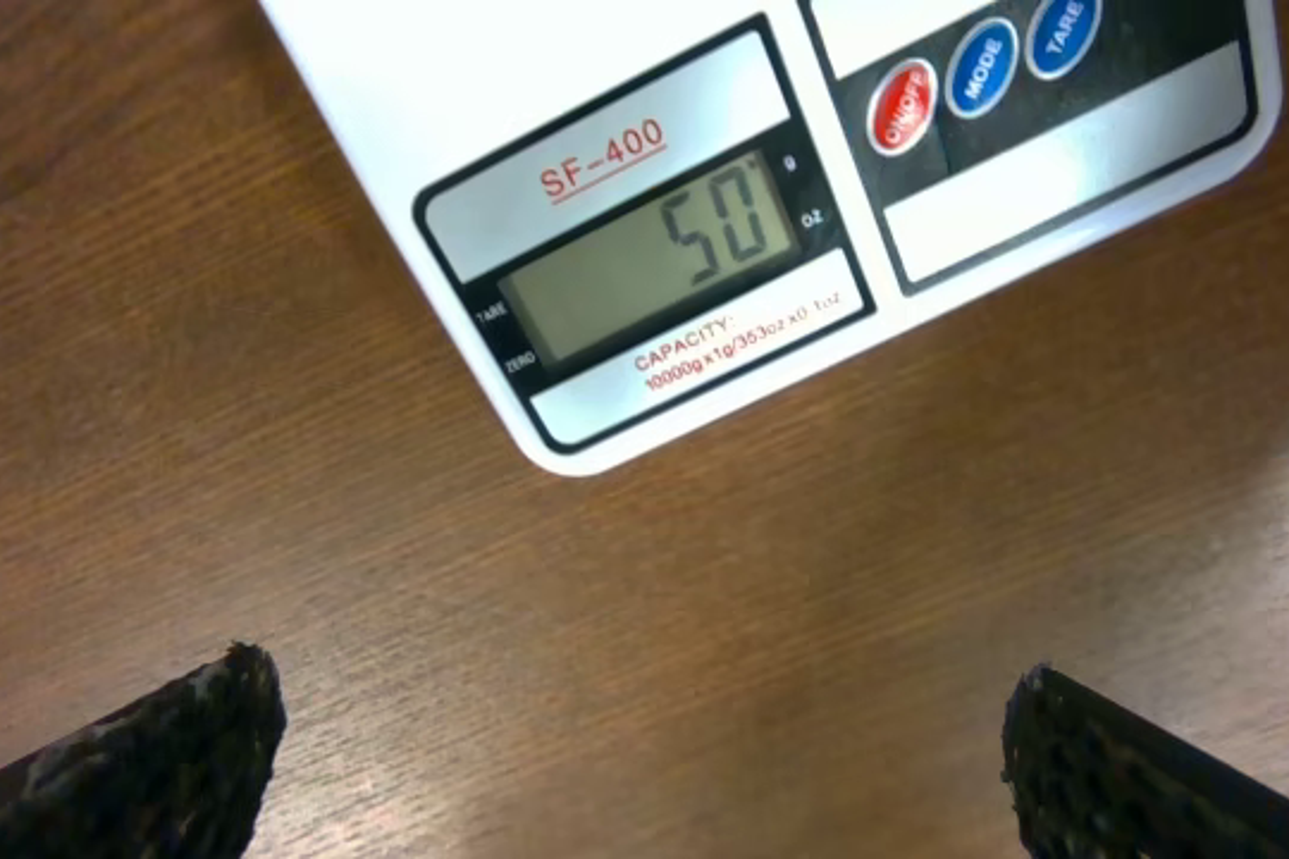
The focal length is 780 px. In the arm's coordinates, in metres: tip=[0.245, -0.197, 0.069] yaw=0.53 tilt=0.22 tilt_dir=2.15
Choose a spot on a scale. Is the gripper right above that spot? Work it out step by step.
Scale: pixel (695, 189)
Going straight down, the gripper lands at: (661, 498)
Offset right in the image ≈ 0.006 m
Offset up in the image ≈ 0.065 m
Image right, in the arm's axes = (cos(yaw), sin(yaw)) = (cos(0.53), sin(0.53)) = (0.863, 0.506)
Image up, in the arm's axes = (-sin(yaw), cos(yaw)) = (-0.506, 0.863)
Move = offset right · image right + offset up · image up = 0.006 · (0.863, 0.506) + 0.065 · (-0.506, 0.863) = (-0.028, 0.059) m
Target = tip + move = (0.245, -0.197) + (-0.028, 0.059) = (0.217, -0.138) m
Distance to move = √((-0.028)² + 0.059²) = 0.065 m
Lined up (within 0.02 m)? 0.065 ≥ 0.02, so no
